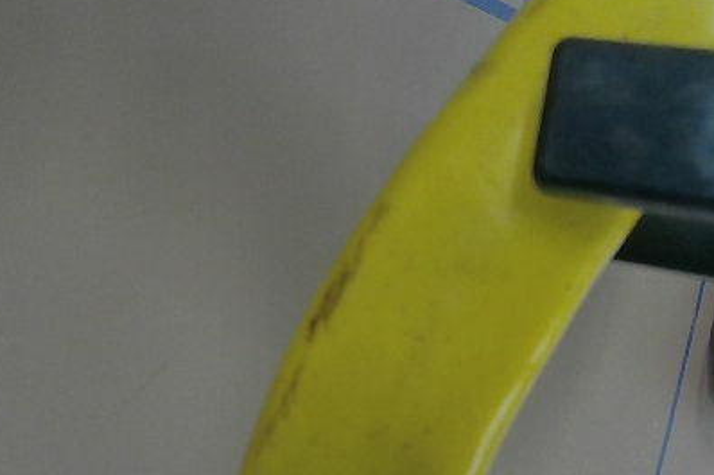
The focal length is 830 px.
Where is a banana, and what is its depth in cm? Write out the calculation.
Position in the image: (452, 293)
Edges: (370, 211), (572, 317)
Apparent span = sqrt((572 - 370)^2 + (317 - 211)^2) = 228 px
Real span ≈ 3.2 cm
Distance from the camera = focal length * real span / apparent span = 830 * 3.2 / 228 = 11.6 cm
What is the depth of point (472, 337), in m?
0.114
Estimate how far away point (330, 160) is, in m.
0.443
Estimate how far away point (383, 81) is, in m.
0.459
